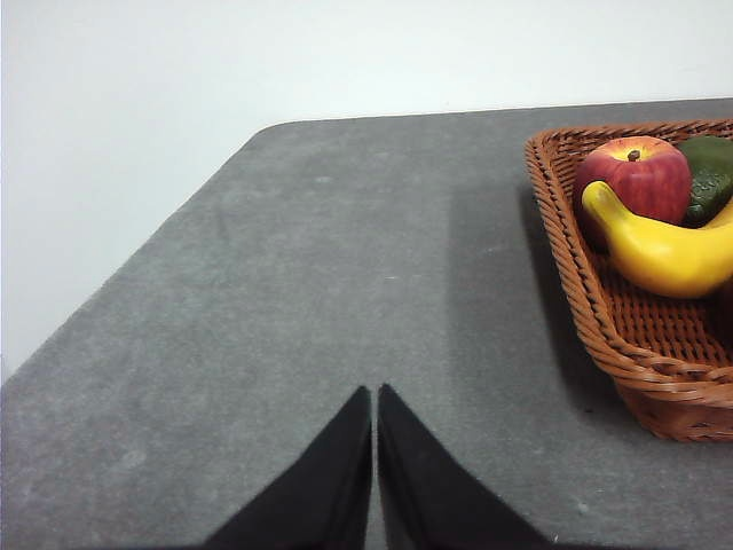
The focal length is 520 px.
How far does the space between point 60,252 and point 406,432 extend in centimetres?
93.0

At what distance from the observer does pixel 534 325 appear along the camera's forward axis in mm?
319

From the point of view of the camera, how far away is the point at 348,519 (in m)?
0.09

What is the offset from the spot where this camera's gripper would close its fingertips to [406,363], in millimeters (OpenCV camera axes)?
(17, 21, 178)

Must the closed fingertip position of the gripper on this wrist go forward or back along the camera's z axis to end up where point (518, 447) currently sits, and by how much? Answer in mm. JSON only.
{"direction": "forward", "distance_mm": 124}

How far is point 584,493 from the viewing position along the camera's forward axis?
224mm

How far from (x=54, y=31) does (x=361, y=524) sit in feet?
2.73

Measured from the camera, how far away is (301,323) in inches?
13.44

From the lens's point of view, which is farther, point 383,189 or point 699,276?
point 383,189

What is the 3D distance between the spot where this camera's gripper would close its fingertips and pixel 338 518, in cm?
4.6

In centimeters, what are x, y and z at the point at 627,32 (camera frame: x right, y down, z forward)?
(30.2, -29.2, 62.7)

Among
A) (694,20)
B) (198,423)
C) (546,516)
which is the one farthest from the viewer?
(694,20)

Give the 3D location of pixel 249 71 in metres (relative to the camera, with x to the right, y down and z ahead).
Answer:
(-0.169, -0.275, 0.702)

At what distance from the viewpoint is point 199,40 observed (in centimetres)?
69.2

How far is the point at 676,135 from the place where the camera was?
39.7 cm

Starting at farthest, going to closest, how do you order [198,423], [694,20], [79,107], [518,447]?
[79,107], [694,20], [198,423], [518,447]

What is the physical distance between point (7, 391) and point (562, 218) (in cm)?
34.4

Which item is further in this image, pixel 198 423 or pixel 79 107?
pixel 79 107

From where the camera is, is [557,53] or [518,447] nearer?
[518,447]

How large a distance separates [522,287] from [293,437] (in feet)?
0.60

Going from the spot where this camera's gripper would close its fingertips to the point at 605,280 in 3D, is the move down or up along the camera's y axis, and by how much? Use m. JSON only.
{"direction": "up", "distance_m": 0.027}

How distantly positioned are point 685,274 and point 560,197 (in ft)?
0.27

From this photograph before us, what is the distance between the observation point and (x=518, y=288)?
35.3 cm

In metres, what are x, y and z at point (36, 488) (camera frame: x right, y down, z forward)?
(-0.164, 0.103, 0.252)

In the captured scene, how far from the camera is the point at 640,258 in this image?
10.99 inches

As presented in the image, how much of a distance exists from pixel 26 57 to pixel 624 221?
812mm

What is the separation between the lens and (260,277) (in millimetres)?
394
